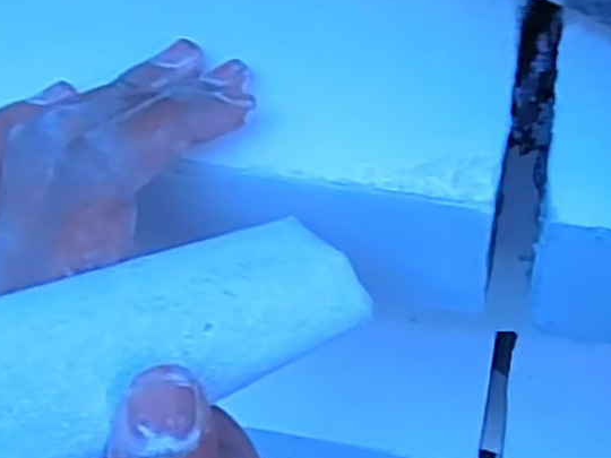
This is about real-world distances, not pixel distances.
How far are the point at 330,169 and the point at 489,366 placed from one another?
0.290 m

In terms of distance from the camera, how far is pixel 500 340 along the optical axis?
0.492m

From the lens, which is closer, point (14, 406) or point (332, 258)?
point (14, 406)

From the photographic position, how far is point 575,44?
240 millimetres

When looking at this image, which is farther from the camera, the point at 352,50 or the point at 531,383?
the point at 531,383

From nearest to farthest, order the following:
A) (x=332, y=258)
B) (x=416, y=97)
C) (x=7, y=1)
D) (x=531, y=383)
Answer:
(x=332, y=258)
(x=416, y=97)
(x=7, y=1)
(x=531, y=383)

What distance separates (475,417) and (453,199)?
282mm

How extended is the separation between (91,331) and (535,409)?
1.140 feet

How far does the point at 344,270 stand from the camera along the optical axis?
219mm

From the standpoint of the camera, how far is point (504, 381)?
0.481 m

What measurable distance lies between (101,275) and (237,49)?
0.276 feet

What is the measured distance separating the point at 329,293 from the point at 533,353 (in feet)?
0.992

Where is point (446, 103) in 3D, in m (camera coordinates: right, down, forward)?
(0.042, -0.037, 0.241)

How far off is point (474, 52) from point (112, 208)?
0.116 m

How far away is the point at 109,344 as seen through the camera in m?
0.191

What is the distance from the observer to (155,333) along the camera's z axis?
19.6 cm

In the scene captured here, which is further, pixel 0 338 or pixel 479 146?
pixel 479 146

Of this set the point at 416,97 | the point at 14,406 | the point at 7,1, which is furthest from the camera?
the point at 7,1

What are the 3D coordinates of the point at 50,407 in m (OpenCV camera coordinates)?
(-0.049, 0.035, 0.183)

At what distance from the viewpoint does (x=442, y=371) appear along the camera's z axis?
1.624ft

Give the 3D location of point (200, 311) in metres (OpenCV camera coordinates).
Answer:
(-0.023, 0.018, 0.201)

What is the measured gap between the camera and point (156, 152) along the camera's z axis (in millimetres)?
209

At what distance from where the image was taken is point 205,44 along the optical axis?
0.253 m
